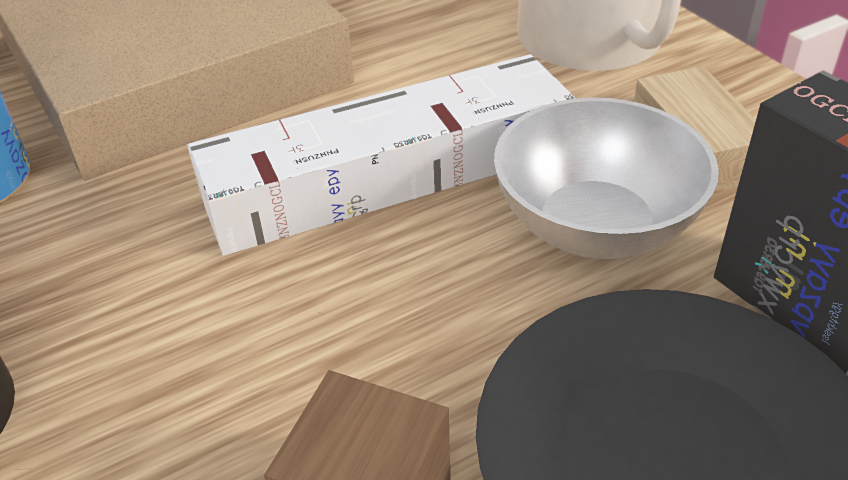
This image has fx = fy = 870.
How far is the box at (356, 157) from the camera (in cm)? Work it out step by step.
Real size ≈ 16.5 cm
Opposite edges: (202, 200), (531, 110)
Apparent size = √((531 - 202)² + (200 - 110)²) = 341 px
Depth = focal length · real size / apparent size = 870 · 16.5 / 341 = 42.1 cm
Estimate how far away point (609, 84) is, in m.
0.511
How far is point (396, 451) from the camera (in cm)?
28.0
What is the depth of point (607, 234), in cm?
36.3
